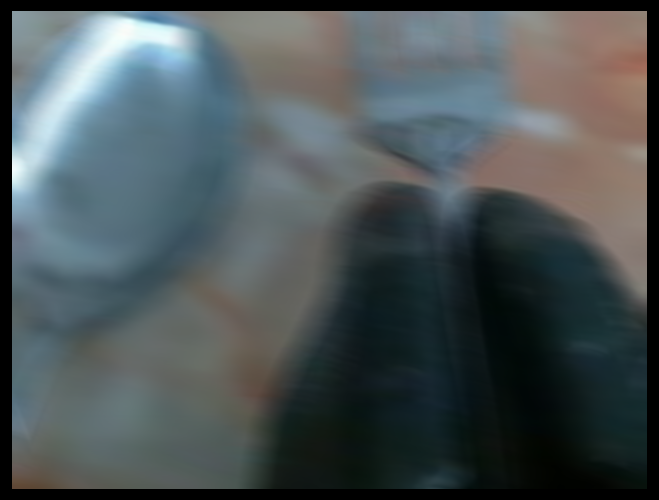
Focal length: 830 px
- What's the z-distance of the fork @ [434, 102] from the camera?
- 13.1 cm
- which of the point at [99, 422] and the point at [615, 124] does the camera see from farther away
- the point at [615, 124]
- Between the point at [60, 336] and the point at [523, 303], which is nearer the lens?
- the point at [523, 303]
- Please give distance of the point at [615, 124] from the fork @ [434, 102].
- 5.0 cm
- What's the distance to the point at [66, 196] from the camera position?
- 13.2 cm
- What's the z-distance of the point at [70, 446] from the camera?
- 12.0 cm
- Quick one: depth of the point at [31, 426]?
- 12.1 cm
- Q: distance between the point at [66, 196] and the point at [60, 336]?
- 2.2 cm
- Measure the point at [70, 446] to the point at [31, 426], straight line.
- 0.7 cm
